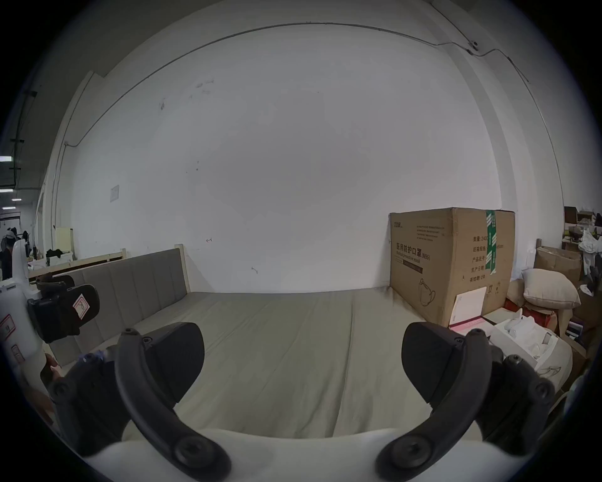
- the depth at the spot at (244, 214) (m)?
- The depth is 1.145 m.
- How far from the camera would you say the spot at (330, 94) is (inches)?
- That's 40.0 in.
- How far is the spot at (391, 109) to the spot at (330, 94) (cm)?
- My estimate is 46.7 cm.
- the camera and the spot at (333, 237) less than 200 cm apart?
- Yes.
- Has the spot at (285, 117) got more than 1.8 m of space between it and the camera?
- No.
